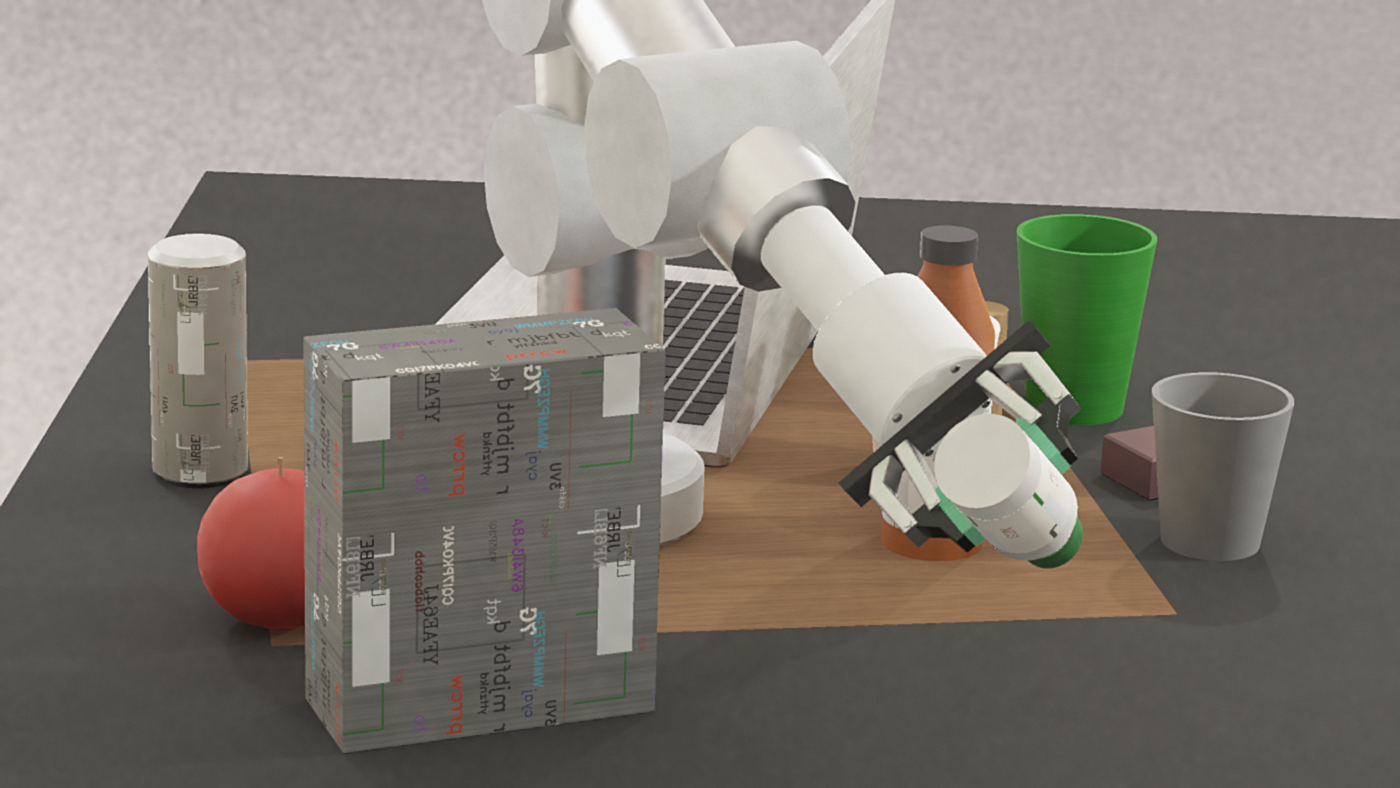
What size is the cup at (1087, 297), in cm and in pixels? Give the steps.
Actual span: about 13.0 cm
Endpoints: (1087, 215), (1087, 424)
Apparent span = 424 - 215 = 209 px
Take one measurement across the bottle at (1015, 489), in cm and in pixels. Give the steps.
Actual span: about 4.3 cm
Endpoints: (975, 526), (1048, 460)
Apparent span = sqrt((1048 - 975)^2 + (526 - 460)^2) = 98 px
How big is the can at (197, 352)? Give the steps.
Actual span: about 14.0 cm
Endpoints: (196, 234), (199, 487)
Apparent span = sqrt((199 - 196)^2 + (487 - 234)^2) = 253 px
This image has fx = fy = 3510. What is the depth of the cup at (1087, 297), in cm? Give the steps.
Depth = focal length * actual span / apparent span = 3510 * 13.0 / 209 = 218.3 cm
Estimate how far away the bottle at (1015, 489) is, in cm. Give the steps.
Depth = focal length * actual span / apparent span = 3510 * 4.3 / 98 = 154.0 cm
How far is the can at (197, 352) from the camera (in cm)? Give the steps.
Depth = focal length * actual span / apparent span = 3510 * 14.0 / 253 = 194.2 cm
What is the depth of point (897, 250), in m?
2.42
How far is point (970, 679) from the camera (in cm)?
174.1
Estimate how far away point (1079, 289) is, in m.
2.06
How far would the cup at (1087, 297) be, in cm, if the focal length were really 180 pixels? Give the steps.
Depth = focal length * actual span / apparent span = 180 * 13.0 / 209 = 11.2 cm
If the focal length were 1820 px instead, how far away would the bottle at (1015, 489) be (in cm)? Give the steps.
Depth = focal length * actual span / apparent span = 1820 * 4.3 / 98 = 79.9 cm
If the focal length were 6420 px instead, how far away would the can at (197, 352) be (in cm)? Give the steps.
Depth = focal length * actual span / apparent span = 6420 * 14.0 / 253 = 355.3 cm
